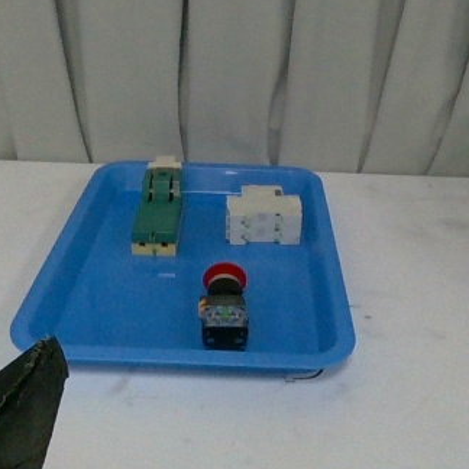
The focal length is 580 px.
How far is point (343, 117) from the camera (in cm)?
69.2
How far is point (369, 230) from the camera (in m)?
0.628
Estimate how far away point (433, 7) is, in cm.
61.9
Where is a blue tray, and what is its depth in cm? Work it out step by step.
Pixel: (109, 304)
Edge pixels: (48, 257), (341, 275)
Span in pixels = sqrt((341 - 48)^2 + (275 - 257)^2) = 294 px
Physical span: about 26.1 cm
Depth = focal length * physical span / span in pixels = 580 * 26.1 / 294 = 51.5 cm
